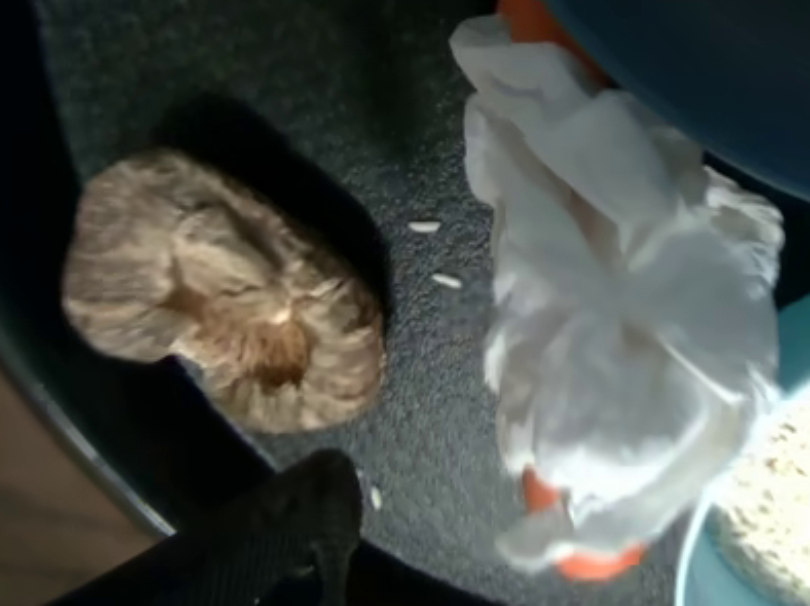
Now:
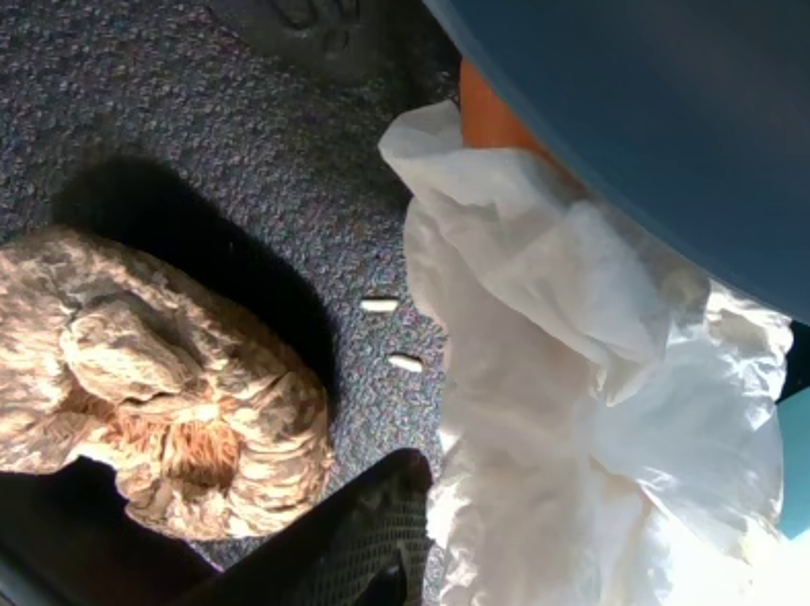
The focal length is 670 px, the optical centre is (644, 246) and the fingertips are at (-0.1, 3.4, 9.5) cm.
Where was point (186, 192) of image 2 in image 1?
[264, 127]
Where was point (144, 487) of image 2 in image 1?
[226, 385]
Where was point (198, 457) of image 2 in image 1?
[271, 359]
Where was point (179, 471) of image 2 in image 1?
[255, 372]
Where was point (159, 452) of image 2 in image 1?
[238, 354]
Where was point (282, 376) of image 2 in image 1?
[347, 280]
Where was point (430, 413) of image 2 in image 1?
[467, 329]
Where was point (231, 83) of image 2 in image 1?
[300, 30]
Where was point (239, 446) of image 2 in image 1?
[309, 343]
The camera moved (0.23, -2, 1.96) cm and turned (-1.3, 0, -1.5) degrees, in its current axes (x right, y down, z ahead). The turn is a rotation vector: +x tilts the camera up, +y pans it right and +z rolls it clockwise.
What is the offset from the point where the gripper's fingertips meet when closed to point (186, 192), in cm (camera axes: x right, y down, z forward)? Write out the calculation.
In image 1: (264, 127)
Lens distortion: small
With the camera's turn undone = (264, 127) rotated by (1.3, 0, 1.5) degrees = (266, 101)
Disparity in y = 101 − 192 = -91 px
Pixels from centre = 101 − 246 = -145 px
Depth = (focal length × move down − pixels from centre × move ahead) / disparity = (670 × (-2) − (-145) × 1.96) / (-91) = (-1340 − (-284.2)) / (-91) = -1055.8 / (-91) = 11.6 cm
Right of the camera = (x − centre x) × depth / focal length = (186 − 644) × 11.6 / 670 = -7.9 cm
Down from the camera = (y − centre y) × depth / focal length = (192 − 246) × 11.6 / 670 = -0.9 cm
Offset = (right, down, depth) − fingertips = (-7.9, -0.9, 11.6) − (-0.1, 3.4, 9.5) = (-7.8, -4.3, 2.1) cm
Is that point where the fingertips would close? no
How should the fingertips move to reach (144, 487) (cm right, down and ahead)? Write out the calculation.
In image 1: (226, 385)
Lens distortion: small
With the camera's turn undone = (226, 385) rotated by (1.3, 0, 1.5) degrees = (224, 358)
Disparity in y = 358 − 487 = -129 px
Pixels from centre = 358 − 246 = 112 px
Depth = (focal length × move down − pixels from centre × move ahead) / disparity = (670 × (-2) − 112 × 1.96) / (-129) = (-1340 − 219.52) / (-129) = -1559.52 / (-129) = 12.1 cm
Right of the camera ≈ -9.2 cm
Down from the camera ≈ 4.4 cm
Offset = (right, down, depth) − fingertips = (-9.2, 4.4, 12.1) − (-0.1, 3.4, 9.5) = (-9.1, 1.0, 2.6) cm
Is that point where the fingertips would close? no
